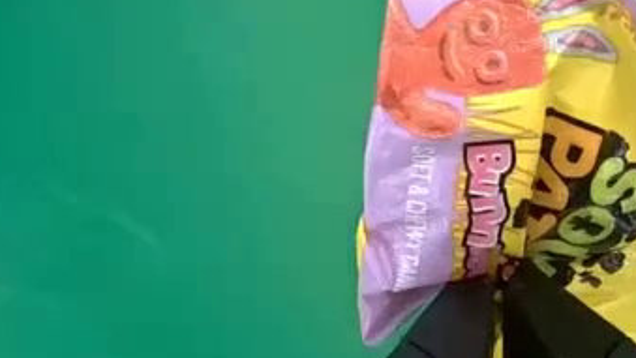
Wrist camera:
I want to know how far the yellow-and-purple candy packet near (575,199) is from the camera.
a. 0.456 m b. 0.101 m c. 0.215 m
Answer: b. 0.101 m
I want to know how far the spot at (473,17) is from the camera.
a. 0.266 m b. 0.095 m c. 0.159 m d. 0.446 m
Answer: b. 0.095 m
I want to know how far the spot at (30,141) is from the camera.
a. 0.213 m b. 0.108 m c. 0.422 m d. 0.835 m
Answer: a. 0.213 m
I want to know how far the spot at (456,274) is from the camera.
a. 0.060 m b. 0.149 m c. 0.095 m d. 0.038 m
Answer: c. 0.095 m
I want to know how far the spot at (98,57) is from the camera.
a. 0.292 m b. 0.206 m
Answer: b. 0.206 m
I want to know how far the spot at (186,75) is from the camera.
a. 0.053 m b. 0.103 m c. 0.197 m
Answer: c. 0.197 m
